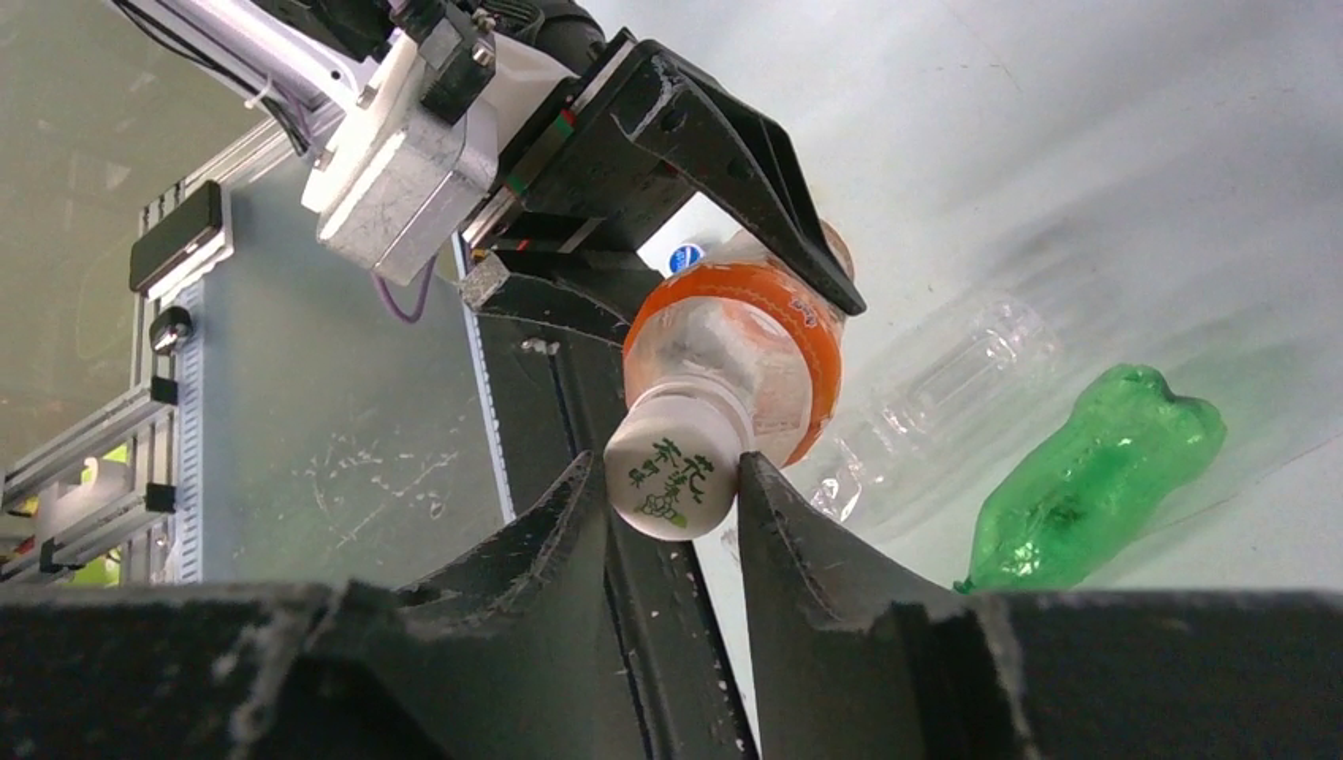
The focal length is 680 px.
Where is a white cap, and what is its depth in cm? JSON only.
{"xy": [678, 444], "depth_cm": 13.9}
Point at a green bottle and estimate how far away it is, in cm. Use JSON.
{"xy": [1134, 444], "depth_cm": 31.2}
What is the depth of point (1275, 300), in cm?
35.1
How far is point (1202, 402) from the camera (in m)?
0.30
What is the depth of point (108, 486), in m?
0.70
